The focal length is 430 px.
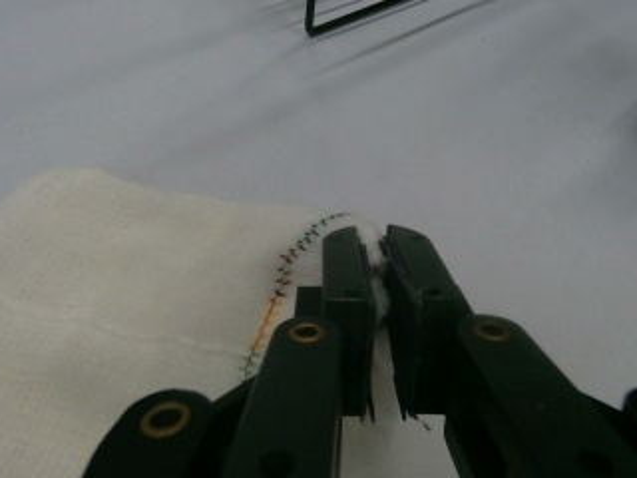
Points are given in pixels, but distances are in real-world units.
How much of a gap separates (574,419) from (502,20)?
275 millimetres

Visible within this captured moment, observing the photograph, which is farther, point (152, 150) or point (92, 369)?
point (152, 150)

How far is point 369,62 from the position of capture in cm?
22.4

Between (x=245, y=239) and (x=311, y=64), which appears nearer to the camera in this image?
(x=245, y=239)

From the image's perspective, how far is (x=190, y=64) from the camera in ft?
0.678

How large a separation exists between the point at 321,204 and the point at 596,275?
115 millimetres

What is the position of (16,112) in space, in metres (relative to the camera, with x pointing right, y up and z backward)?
(-0.124, 0.052, -0.179)

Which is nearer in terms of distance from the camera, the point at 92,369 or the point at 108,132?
the point at 92,369

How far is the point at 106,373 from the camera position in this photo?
131 mm

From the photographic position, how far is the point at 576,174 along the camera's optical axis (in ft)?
0.658

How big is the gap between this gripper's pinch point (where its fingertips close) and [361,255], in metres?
0.019

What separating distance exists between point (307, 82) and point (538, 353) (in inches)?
6.98

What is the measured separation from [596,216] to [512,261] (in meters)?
0.053

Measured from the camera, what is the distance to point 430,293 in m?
0.079

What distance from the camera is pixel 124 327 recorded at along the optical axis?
138 millimetres

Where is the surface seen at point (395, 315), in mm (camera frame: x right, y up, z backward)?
(16, -16, -90)

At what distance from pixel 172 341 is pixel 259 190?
0.067 meters

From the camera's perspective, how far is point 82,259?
14.9cm

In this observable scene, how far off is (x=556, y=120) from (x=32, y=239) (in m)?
0.240

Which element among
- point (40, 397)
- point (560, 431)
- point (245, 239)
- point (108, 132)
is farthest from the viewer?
point (108, 132)

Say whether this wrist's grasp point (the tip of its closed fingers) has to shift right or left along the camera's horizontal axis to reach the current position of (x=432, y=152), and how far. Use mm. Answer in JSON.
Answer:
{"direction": "right", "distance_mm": 40}

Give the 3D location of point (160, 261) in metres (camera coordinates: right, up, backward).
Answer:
(-0.055, -0.008, -0.152)

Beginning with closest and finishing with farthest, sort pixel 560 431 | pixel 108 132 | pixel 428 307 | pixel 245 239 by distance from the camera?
1. pixel 560 431
2. pixel 428 307
3. pixel 245 239
4. pixel 108 132

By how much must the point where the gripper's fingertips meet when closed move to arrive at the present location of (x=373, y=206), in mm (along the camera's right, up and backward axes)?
(10, 21, -62)

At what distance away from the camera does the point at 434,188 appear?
0.606 feet

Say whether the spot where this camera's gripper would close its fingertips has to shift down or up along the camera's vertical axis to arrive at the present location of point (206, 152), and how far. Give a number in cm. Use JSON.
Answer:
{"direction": "up", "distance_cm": 4.3}

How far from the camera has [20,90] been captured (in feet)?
0.608
